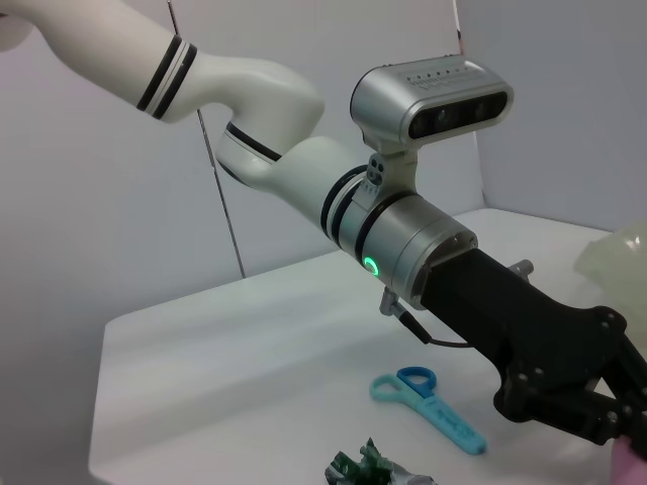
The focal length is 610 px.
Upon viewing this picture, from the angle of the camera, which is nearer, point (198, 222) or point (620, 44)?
point (620, 44)

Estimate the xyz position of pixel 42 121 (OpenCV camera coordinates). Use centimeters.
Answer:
(-36.6, -15.6, 78.9)

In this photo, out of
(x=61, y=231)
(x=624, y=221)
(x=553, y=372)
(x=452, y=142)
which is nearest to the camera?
(x=553, y=372)

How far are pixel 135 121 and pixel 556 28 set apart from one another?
542 mm

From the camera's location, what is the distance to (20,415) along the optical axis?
85.3 centimetres

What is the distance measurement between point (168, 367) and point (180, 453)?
0.181 metres

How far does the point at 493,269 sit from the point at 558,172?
50.6 centimetres

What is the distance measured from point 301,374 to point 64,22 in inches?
13.07

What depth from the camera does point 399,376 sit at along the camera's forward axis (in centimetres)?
48.8

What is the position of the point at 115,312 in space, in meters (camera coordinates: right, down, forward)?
(-0.301, 0.097, 0.864)

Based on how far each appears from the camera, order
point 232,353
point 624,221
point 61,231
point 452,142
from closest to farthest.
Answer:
point 232,353
point 624,221
point 61,231
point 452,142

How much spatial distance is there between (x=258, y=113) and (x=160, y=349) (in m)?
0.341

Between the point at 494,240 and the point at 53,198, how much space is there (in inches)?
23.05

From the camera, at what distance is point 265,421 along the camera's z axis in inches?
18.79

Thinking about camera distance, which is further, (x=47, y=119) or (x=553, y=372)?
(x=47, y=119)

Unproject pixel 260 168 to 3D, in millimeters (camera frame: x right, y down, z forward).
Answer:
(-53, -57, 463)

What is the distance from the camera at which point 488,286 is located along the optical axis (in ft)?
1.118

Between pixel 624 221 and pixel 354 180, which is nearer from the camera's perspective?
pixel 354 180

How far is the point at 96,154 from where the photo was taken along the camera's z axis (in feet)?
2.676

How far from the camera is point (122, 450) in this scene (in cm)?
48.2

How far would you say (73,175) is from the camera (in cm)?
81.2

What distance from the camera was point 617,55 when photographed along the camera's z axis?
65.4cm

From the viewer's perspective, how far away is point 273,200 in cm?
90.2
